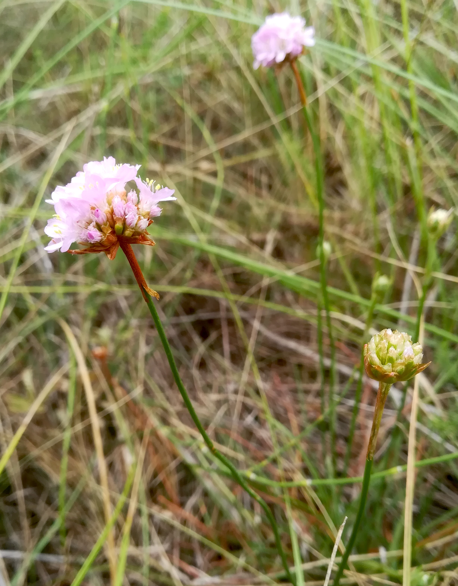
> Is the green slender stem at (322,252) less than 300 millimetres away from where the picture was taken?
yep
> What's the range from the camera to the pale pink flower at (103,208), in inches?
It's 3.7 inches away.
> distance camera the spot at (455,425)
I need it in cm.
Roughly 17.0 centimetres.
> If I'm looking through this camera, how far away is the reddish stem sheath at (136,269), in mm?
That's 90 millimetres.
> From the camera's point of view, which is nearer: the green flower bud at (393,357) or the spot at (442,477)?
Pretty sure it's the green flower bud at (393,357).
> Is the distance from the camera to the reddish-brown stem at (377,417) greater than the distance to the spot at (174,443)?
nope
